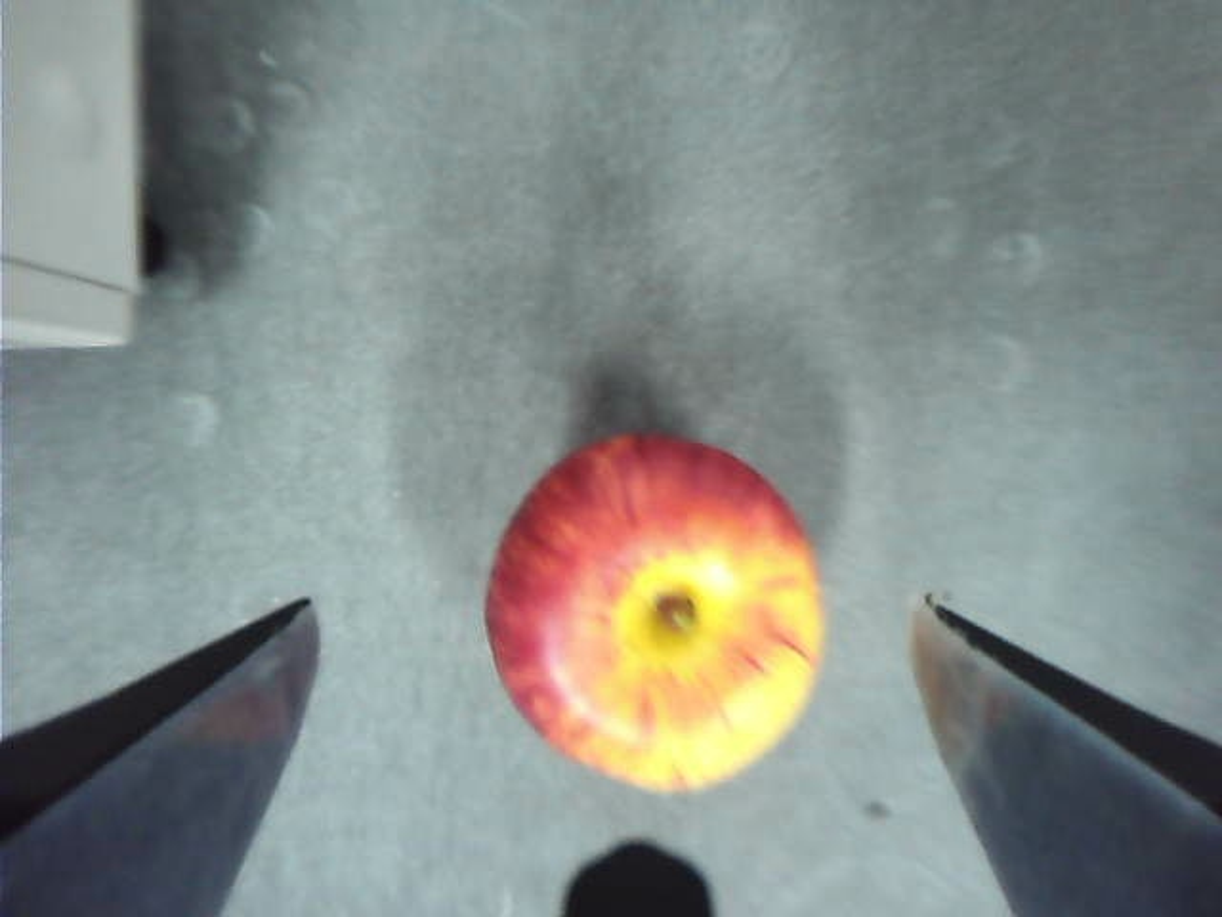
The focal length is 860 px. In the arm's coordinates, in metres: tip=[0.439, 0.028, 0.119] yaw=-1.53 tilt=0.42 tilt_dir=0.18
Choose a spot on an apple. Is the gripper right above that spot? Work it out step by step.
Apple: pixel (659, 608)
Going straight down, the gripper lands at: (635, 594)
Error right in the image ≈ 0.006 m
Error up in the image ≈ -0.003 m
Image right, in the arm's axes = (cos(yaw), sin(yaw)) = (cos(-1.53), sin(-1.53)) = (0.041, -0.999)
Image up, in the arm's axes = (-sin(yaw), cos(yaw)) = (0.999, 0.041)
Move = error right * image right + error up * image up = 0.006 * (0.041, -0.999) + (-0.003) * (0.999, 0.041) = (-0.003, -0.006) m
New position = tip + move = (0.439, 0.028) + (-0.003, -0.006) = (0.436, 0.022) m
Length of the move = sqrt((-0.003)^2 + (-0.006)^2) = 0.007 m
Lined up (within 0.02 m)? 0.007 < 0.02, so yes
